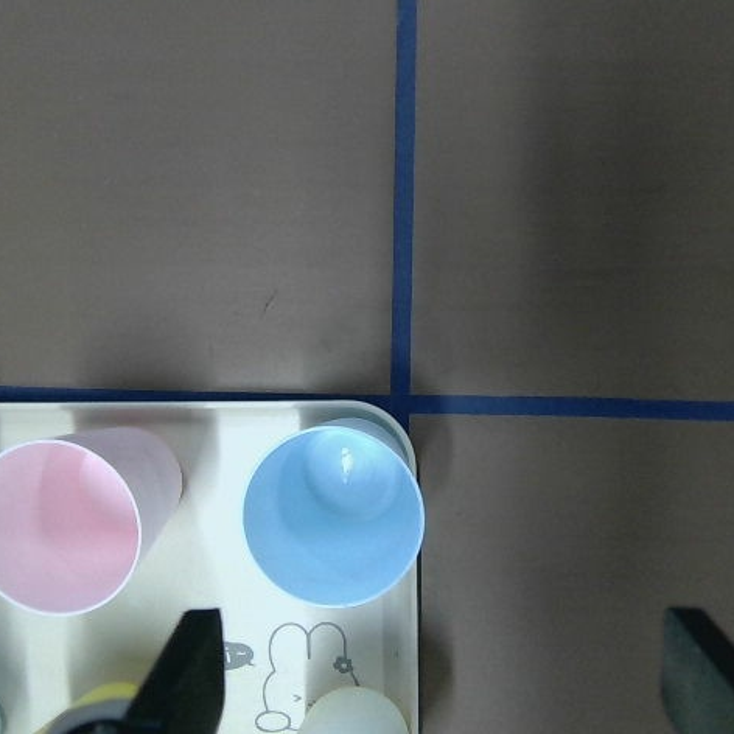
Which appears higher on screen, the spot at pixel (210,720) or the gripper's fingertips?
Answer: the gripper's fingertips
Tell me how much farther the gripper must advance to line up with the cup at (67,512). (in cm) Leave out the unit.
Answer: 17.2
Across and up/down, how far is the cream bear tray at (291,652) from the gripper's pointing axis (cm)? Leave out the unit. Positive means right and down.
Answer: -6.7, 12.0
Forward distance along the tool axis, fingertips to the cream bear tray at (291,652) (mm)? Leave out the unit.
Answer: 213
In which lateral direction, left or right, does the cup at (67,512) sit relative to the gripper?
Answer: left
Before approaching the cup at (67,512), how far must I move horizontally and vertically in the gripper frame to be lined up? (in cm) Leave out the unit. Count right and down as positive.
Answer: -16.4, 3.0
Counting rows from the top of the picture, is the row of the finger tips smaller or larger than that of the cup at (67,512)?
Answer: larger
